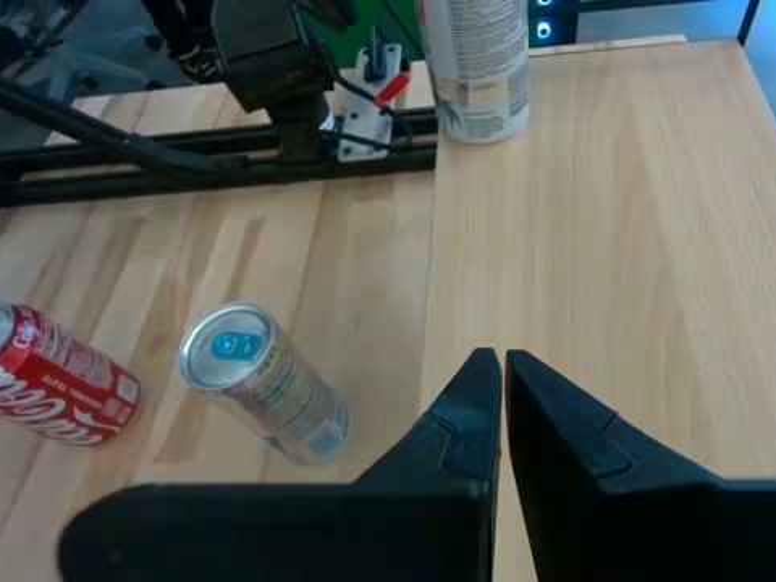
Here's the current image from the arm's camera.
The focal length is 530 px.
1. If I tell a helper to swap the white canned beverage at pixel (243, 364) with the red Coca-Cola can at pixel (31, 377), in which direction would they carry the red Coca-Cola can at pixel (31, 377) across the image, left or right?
right
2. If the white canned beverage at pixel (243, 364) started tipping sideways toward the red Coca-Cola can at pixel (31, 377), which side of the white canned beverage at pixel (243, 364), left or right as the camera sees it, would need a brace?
left
